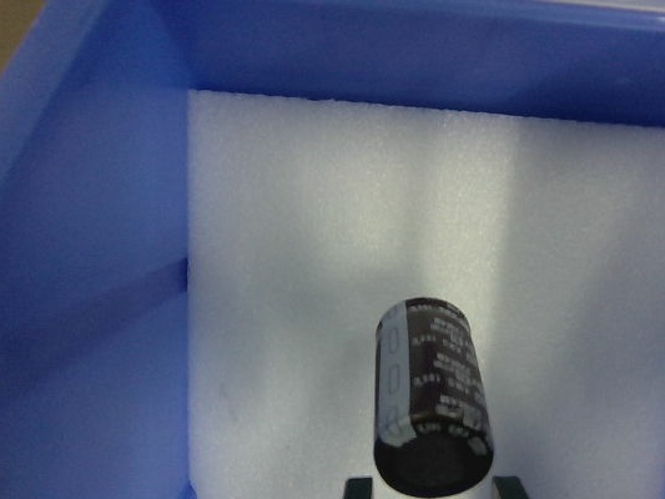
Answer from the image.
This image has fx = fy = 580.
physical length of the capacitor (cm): 5.6
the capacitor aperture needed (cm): 2.7
